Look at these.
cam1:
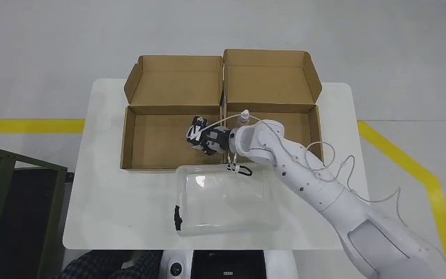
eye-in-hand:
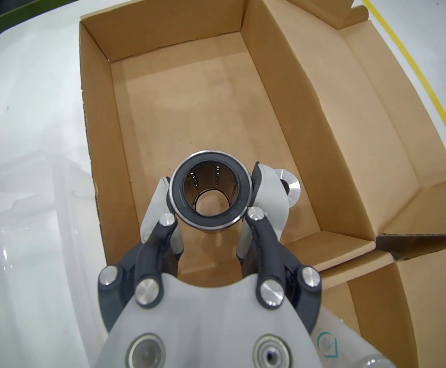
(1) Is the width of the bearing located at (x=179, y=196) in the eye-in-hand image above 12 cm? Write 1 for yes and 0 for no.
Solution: 0
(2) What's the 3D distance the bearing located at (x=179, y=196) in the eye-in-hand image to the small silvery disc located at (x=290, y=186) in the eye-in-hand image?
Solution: 10.1 cm
